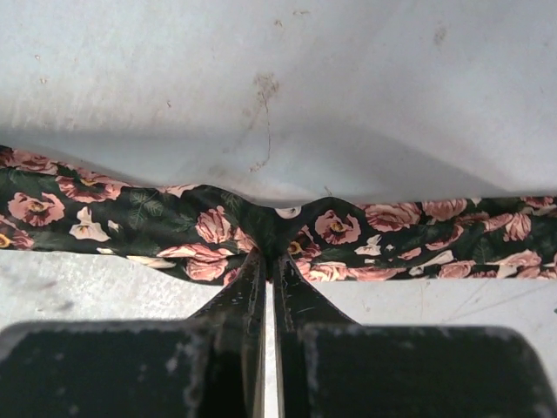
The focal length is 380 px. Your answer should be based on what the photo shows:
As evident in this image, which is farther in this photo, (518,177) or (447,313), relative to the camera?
(447,313)

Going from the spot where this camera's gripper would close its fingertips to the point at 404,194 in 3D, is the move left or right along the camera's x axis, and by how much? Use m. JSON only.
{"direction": "right", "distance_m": 0.064}

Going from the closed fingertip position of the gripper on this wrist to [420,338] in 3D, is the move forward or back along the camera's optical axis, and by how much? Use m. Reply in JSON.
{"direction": "back", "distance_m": 0.116}

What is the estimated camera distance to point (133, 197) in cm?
14.7

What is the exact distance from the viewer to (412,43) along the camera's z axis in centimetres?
14.7

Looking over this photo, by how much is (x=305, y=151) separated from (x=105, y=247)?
9.4 cm

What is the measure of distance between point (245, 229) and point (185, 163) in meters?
0.04

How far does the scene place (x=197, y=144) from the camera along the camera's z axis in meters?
0.16

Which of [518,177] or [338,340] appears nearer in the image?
[338,340]

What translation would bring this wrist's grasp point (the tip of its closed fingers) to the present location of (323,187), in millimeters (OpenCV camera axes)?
(24, -28, 25)

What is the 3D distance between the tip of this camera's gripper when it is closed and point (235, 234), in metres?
0.02

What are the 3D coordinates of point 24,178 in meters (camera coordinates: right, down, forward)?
(-0.094, -0.011, 0.135)

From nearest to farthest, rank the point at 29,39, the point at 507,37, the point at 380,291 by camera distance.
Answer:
the point at 29,39 → the point at 507,37 → the point at 380,291

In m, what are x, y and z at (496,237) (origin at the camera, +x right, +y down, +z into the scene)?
(0.109, 0.014, 0.189)

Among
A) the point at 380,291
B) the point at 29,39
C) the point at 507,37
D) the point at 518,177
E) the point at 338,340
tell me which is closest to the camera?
the point at 338,340

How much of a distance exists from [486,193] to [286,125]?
0.11 m

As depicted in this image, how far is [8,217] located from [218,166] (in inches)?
3.27

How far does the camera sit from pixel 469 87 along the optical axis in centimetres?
15.9

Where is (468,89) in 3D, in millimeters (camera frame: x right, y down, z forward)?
(81, -51, 159)

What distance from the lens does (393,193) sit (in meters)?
0.18

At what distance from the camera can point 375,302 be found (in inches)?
8.61

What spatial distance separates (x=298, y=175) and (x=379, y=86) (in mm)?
50

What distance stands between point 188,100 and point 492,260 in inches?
6.70

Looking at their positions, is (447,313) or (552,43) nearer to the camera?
(552,43)

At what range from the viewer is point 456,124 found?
0.17 metres

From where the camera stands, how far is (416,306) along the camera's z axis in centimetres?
22.5

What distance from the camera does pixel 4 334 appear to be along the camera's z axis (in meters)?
0.03
